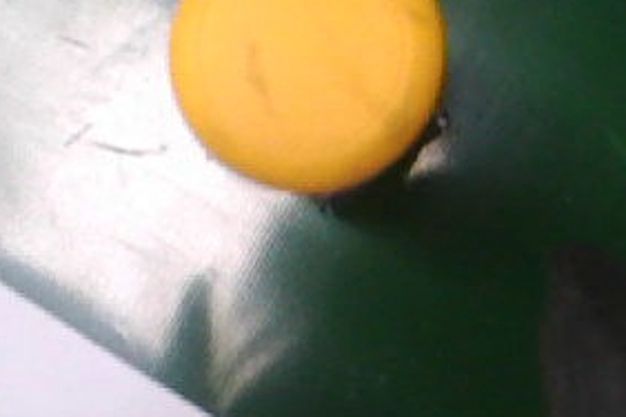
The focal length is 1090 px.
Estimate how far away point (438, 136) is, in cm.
21.5
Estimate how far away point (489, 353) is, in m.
0.208
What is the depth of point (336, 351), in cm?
21.2
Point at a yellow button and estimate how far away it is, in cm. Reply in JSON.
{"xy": [307, 27], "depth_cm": 13.2}
